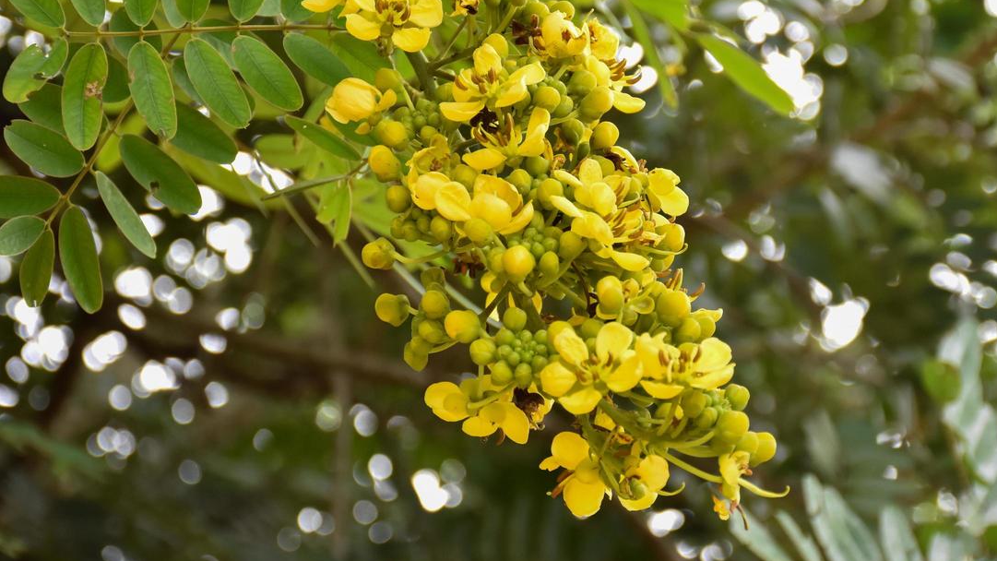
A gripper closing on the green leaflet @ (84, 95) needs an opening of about 0.4 in.
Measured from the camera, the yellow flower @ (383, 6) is 15.7 in away.
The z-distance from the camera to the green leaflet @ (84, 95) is 16.9 in.
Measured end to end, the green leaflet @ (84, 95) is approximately 1.0 in.
